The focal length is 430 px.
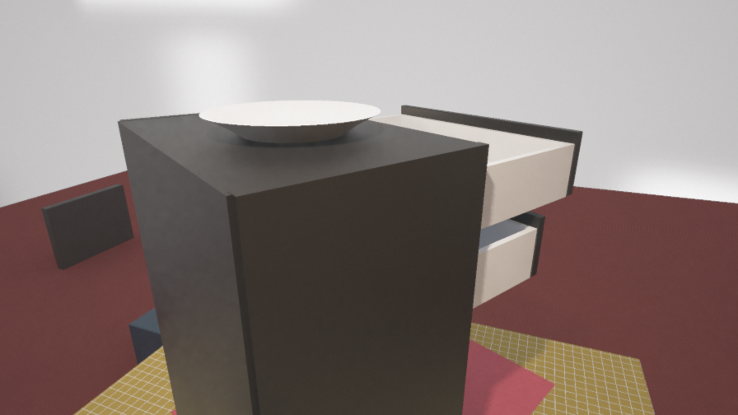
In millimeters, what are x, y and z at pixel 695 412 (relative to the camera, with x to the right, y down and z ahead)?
(1380, 868, 1817)

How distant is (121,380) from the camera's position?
824 mm

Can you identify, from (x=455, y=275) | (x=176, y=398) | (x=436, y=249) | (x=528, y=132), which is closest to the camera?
(x=436, y=249)

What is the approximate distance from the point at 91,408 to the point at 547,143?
2.845 feet

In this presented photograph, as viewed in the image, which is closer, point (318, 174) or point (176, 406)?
point (318, 174)

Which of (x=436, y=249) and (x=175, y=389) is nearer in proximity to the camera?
(x=436, y=249)

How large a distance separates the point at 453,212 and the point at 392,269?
80 millimetres

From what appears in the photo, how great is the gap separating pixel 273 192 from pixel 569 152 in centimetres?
41.6

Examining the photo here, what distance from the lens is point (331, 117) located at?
1.628 ft

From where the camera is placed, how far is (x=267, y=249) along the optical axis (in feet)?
0.92

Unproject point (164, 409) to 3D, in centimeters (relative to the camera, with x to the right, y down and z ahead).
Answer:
(-36.0, 35.6, 75.6)

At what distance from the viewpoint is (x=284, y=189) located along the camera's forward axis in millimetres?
277

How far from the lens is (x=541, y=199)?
20.82 inches

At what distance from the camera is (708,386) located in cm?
195.8

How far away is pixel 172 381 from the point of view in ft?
2.08

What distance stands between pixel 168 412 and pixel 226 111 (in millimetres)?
576

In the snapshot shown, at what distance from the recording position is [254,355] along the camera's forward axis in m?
0.30

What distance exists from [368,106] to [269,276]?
0.846ft

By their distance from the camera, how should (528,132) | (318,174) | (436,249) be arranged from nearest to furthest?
(318,174), (436,249), (528,132)

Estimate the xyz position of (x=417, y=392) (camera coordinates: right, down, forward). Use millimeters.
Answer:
(49, 189, 438)

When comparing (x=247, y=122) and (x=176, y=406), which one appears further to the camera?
(x=176, y=406)

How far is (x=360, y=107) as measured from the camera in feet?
1.60

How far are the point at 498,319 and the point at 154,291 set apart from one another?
2.19 m
